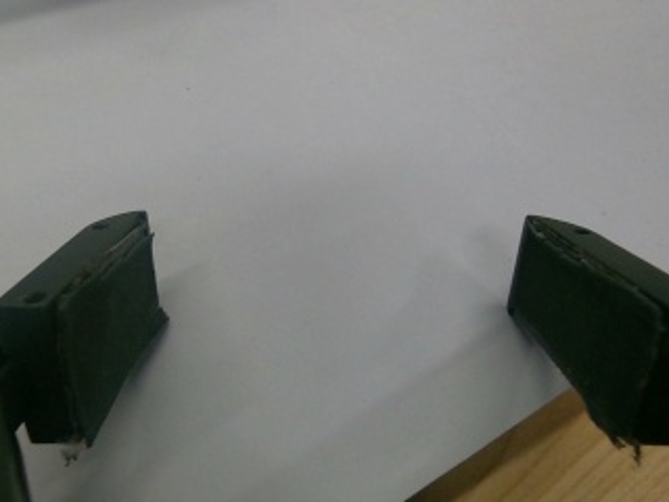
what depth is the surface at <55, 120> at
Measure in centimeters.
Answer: 13 centimeters
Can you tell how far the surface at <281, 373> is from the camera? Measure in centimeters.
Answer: 9 centimeters
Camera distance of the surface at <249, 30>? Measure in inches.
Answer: 6 inches
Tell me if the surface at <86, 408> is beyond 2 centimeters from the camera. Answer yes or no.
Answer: yes
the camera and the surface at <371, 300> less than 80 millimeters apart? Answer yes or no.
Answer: no
